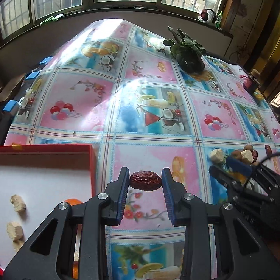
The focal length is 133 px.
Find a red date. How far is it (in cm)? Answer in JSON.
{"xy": [145, 181], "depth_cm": 11.5}
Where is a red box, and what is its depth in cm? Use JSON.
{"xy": [38, 148], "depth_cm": 15.1}
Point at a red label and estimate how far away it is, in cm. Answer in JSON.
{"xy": [250, 81], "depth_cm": 33.5}
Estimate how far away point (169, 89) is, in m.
0.28
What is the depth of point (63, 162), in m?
0.17
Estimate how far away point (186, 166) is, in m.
0.20
